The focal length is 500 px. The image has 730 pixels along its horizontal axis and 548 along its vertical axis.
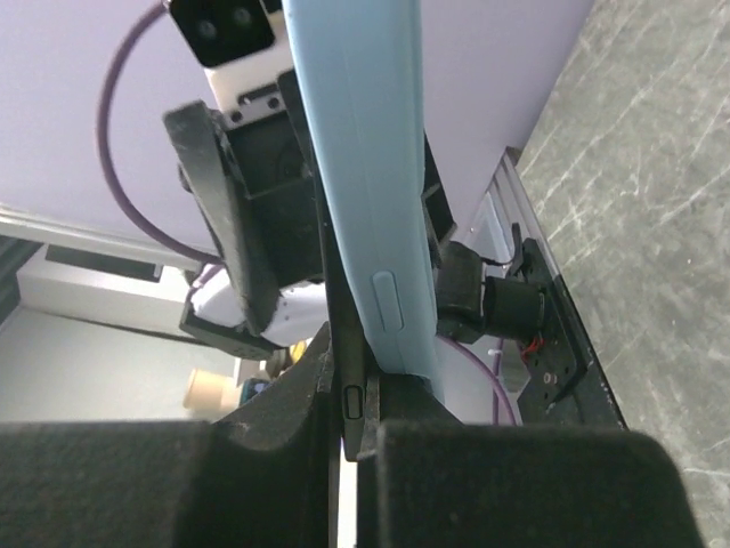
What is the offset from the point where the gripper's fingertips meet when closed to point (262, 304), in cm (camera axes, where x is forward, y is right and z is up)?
(4.8, -3.9, 0.6)

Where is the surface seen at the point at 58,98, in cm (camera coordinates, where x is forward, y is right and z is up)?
(67.4, -41.4, 23.7)

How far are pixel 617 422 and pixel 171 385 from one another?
10.272ft

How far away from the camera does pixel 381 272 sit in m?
0.080

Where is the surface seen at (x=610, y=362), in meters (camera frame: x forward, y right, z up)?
(0.402, 0.203, -0.073)

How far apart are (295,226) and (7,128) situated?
67.7 centimetres

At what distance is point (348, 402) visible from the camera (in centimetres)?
8.8

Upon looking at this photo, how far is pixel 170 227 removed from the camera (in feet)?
2.679

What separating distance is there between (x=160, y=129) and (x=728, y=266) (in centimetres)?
68.1

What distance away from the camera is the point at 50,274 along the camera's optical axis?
10.665 feet

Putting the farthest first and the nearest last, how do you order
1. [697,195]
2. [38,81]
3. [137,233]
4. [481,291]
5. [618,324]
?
[137,233]
[38,81]
[481,291]
[618,324]
[697,195]

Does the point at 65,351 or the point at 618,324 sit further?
the point at 65,351

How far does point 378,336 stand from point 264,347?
0.513 m

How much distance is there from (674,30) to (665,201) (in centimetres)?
15.4

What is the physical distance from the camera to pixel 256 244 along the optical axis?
0.221 meters

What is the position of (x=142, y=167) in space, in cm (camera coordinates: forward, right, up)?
(74.1, -33.1, 15.8)

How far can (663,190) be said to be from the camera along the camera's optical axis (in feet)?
1.247

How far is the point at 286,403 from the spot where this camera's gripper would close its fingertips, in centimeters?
6.5

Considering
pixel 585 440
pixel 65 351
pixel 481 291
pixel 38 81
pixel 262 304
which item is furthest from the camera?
pixel 65 351

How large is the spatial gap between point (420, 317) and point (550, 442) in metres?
0.055

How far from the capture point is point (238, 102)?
25.2 centimetres

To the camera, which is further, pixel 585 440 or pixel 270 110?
pixel 270 110

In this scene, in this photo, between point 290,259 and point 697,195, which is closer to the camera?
point 290,259

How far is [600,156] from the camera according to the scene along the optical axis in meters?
0.478

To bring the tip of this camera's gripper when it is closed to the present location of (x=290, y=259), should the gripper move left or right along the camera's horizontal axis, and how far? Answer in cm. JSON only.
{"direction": "left", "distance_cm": 3.7}

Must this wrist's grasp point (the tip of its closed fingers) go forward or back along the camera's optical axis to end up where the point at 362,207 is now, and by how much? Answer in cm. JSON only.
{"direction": "back", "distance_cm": 7.8}

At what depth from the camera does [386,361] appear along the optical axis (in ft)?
0.321
